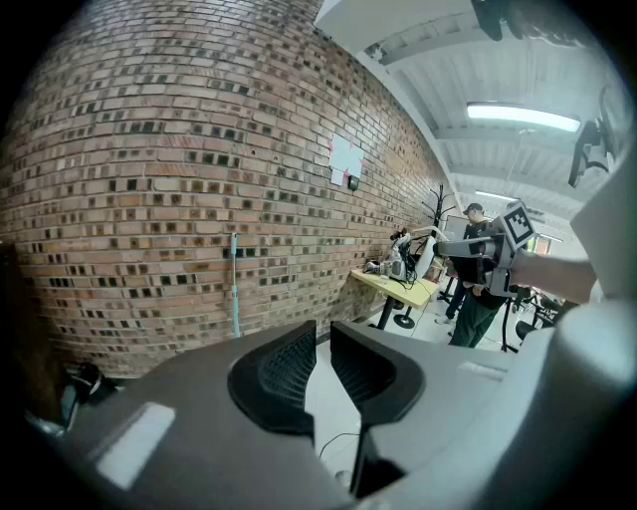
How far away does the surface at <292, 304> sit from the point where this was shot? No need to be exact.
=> It's roughly 99 centimeters from the lens.
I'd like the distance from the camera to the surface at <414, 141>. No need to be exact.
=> Somewhere near 136 centimeters.
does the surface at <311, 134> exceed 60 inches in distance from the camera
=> no
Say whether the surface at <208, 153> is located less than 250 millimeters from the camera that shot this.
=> no
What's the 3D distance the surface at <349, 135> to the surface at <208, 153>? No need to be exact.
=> Just about 86 centimeters.
